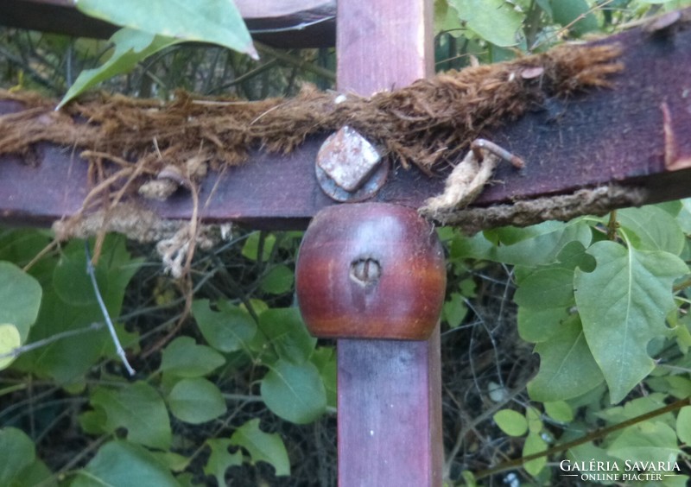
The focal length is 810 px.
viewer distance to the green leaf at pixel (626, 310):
41.1 cm
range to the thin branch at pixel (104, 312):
40.9 cm
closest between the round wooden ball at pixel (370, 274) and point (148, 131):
the round wooden ball at pixel (370, 274)
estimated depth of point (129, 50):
35.7 cm
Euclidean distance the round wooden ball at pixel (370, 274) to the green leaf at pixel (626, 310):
15.4 cm
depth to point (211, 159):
38.4 cm
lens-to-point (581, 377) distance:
45.7 cm
